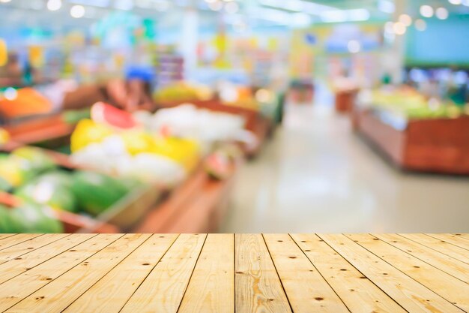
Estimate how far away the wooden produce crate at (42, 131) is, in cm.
254.7
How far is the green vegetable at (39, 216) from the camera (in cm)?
211.7
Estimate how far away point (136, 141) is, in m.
2.701
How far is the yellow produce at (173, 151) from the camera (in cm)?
291.6
